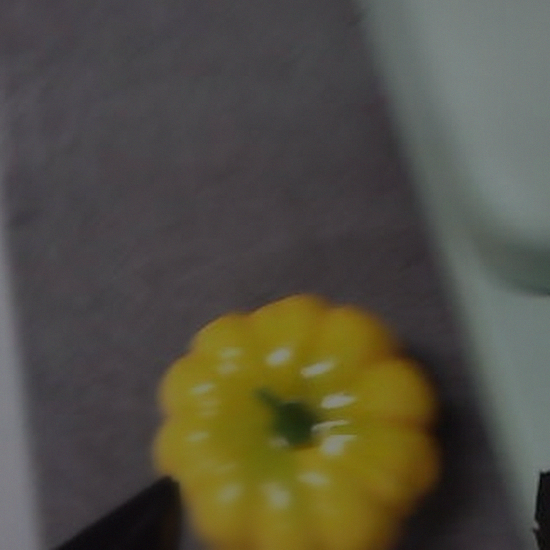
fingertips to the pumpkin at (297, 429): 3.6 in.
